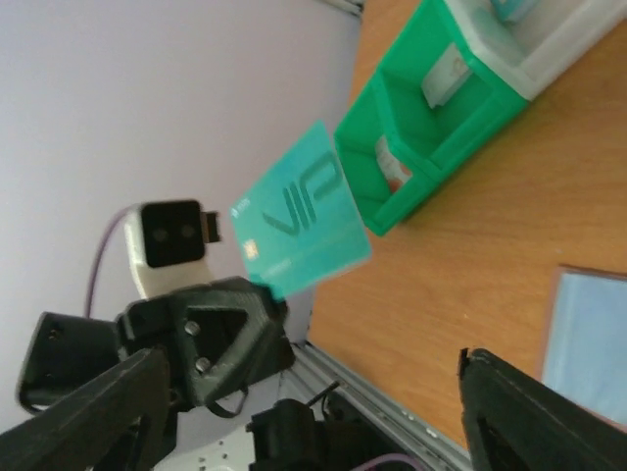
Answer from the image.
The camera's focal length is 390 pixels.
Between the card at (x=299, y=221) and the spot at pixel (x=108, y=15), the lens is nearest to the card at (x=299, y=221).
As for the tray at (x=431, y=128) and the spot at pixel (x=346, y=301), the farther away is the spot at pixel (x=346, y=301).
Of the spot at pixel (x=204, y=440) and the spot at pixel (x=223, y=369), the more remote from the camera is the spot at pixel (x=204, y=440).
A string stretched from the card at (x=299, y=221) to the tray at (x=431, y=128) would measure 36.1 centimeters.
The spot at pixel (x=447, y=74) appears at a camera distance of 46.7 centimeters.
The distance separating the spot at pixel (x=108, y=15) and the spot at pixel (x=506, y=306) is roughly 73.6 centimeters.
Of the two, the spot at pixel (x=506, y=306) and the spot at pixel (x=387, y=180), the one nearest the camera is the spot at pixel (x=506, y=306).
